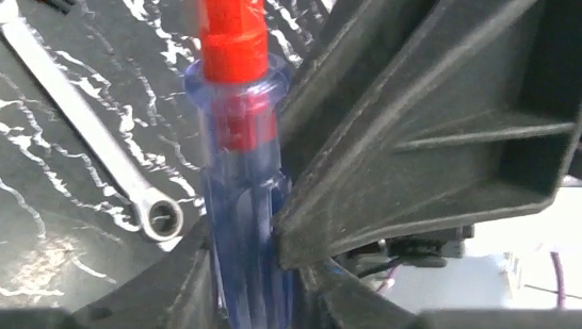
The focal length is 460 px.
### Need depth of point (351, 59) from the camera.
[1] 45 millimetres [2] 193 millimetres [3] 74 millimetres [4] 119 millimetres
4

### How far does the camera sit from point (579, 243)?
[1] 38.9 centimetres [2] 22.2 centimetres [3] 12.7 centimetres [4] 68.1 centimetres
1

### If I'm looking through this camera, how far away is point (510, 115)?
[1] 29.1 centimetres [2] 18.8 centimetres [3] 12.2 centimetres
3

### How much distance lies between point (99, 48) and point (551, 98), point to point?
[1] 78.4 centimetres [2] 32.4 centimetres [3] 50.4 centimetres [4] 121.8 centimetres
2

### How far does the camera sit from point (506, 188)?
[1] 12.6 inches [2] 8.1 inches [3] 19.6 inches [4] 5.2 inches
4

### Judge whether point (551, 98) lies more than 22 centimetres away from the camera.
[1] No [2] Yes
1

